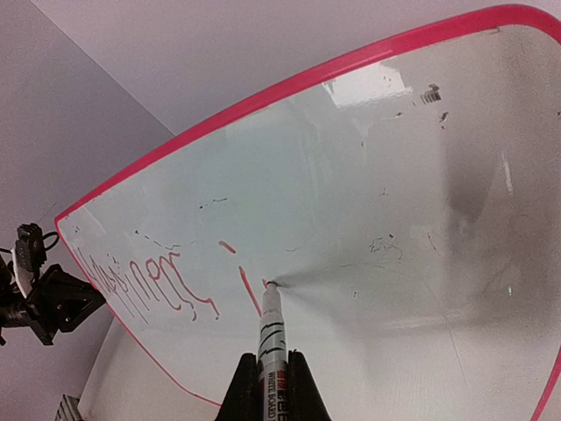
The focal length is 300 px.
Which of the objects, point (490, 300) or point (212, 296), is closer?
point (490, 300)

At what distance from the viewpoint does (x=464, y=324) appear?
4.26 inches

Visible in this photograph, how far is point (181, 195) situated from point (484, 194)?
0.13 m

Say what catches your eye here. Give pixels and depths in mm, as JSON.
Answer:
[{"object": "white marker", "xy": [270, 338], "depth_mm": 101}]

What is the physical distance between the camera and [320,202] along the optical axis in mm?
112

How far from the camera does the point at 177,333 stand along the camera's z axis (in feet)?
0.81

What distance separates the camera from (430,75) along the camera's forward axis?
7.2cm

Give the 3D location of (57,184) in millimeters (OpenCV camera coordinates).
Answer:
(-479, -58, 548)

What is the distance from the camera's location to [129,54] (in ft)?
1.72

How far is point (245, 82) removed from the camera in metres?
0.50

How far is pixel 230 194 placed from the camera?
0.427 ft

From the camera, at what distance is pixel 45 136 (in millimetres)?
517

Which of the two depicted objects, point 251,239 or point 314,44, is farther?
point 314,44

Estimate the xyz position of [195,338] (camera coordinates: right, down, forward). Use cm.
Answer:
(-6.6, 10.7, 23.3)

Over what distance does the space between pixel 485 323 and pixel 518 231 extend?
48 mm

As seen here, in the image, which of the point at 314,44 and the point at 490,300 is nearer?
the point at 490,300

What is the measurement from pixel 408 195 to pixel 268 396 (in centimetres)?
7.6

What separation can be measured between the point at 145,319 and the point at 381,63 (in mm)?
297
